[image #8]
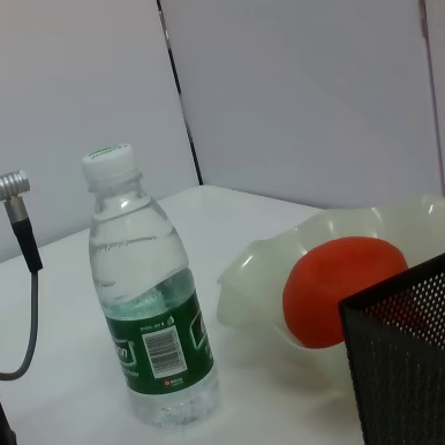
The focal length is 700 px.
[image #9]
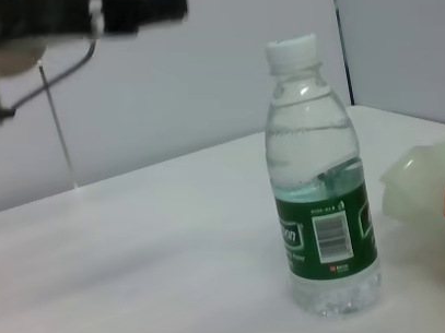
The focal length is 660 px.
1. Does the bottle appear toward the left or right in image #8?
left
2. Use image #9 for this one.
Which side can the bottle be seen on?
right
